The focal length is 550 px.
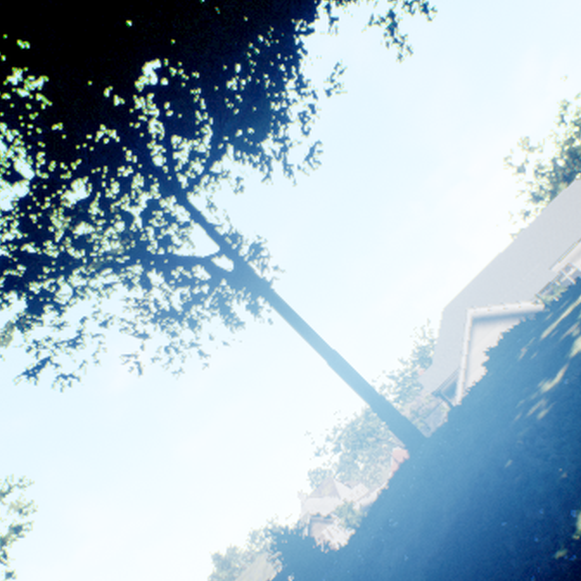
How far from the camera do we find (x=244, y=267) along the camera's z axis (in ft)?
68.1

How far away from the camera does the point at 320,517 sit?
5260 centimetres

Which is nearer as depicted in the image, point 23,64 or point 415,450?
point 415,450

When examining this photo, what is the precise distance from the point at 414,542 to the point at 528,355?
12.4 ft

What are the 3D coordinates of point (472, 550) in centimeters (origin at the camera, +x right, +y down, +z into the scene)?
(229, 326, 639)

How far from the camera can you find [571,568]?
4629mm

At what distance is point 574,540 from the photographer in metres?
4.81

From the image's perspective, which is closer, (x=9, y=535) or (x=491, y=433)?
(x=491, y=433)

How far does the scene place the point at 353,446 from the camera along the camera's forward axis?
61.1 meters

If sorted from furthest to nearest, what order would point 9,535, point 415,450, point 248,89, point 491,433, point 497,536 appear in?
point 9,535
point 248,89
point 415,450
point 491,433
point 497,536

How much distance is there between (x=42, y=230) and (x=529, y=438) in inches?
692

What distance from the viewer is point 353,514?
233ft

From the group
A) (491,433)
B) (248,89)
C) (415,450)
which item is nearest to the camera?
(491,433)

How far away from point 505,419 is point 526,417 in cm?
66

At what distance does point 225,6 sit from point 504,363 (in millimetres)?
14083

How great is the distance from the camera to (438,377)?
36.2m

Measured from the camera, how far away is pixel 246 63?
834 inches

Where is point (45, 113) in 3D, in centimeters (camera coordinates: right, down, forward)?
(-685, -478, 1701)

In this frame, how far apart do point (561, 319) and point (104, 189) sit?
1734cm

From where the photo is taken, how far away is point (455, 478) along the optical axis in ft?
28.3

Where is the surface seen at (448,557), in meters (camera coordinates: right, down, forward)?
(2.11, 3.57, 6.80)

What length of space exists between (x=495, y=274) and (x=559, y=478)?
44.8 m
